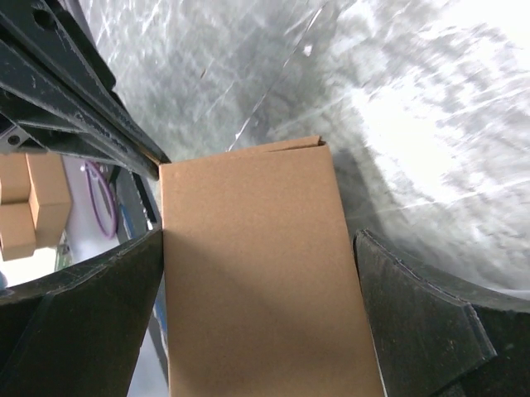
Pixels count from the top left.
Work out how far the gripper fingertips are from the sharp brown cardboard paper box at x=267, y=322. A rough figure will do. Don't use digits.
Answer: Four centimetres.
